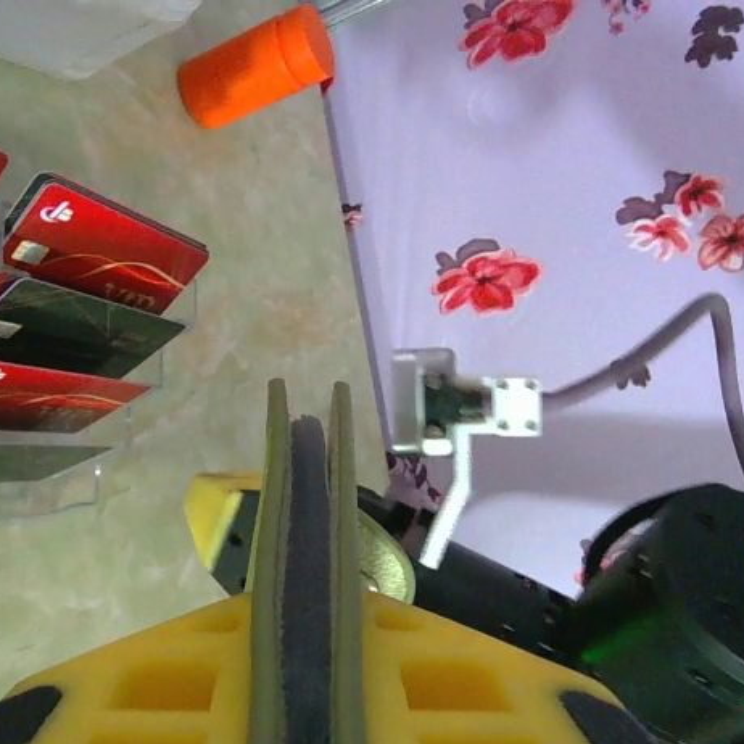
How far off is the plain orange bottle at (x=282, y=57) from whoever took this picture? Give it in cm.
44.2 cm
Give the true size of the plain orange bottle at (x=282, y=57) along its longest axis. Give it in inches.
4.6 in
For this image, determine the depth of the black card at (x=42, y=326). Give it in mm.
234 mm
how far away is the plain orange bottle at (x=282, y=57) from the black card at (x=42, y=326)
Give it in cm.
30.6 cm
